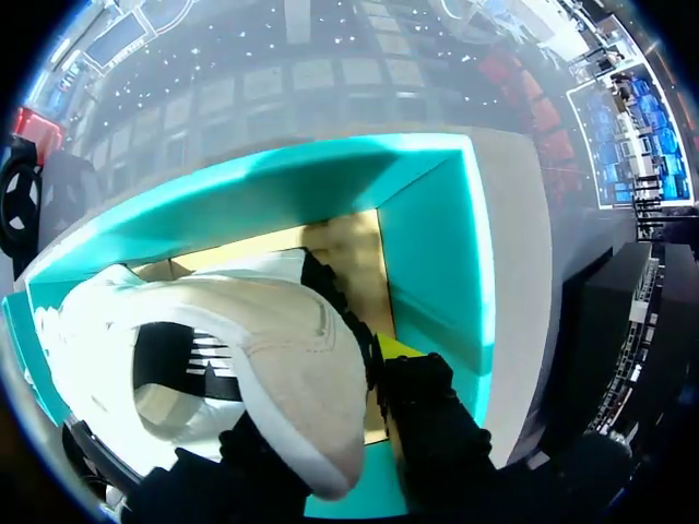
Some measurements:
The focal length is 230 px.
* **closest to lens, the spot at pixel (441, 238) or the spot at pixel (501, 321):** The spot at pixel (441, 238)
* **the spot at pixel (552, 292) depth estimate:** 26.9 cm
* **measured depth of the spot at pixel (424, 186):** 11.1 cm
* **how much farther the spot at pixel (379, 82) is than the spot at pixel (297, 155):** 14.3 cm
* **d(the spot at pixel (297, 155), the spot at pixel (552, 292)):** 40.5 cm
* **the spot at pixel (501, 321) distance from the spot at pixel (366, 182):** 26.7 cm
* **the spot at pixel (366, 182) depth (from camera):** 10.8 cm
